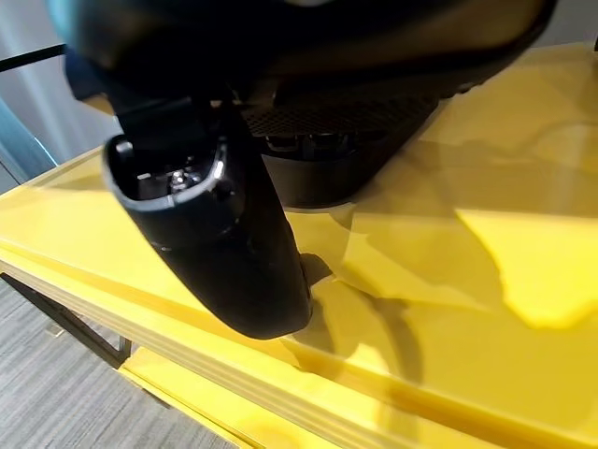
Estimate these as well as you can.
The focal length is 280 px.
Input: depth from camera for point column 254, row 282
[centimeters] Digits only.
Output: 7.0
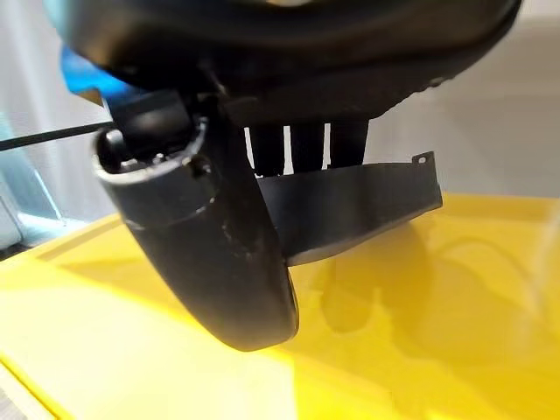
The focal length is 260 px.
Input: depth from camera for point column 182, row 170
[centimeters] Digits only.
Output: 4.9
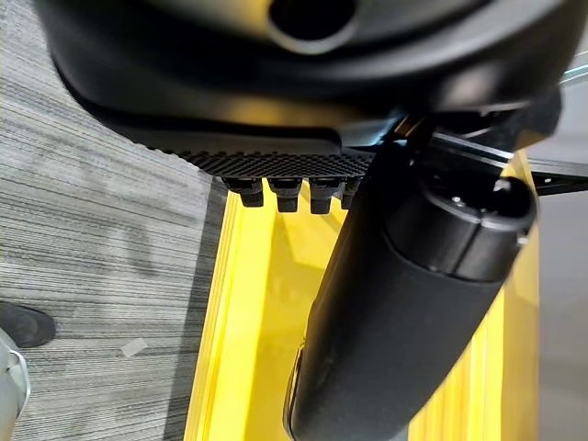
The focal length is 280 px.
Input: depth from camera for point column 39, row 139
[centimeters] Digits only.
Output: 46.3
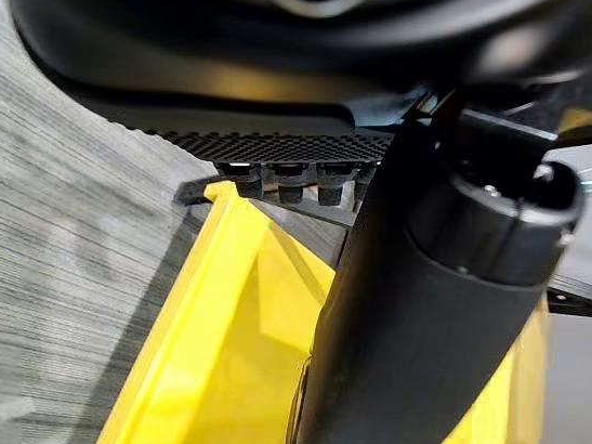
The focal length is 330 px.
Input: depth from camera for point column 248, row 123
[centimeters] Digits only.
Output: 7.1
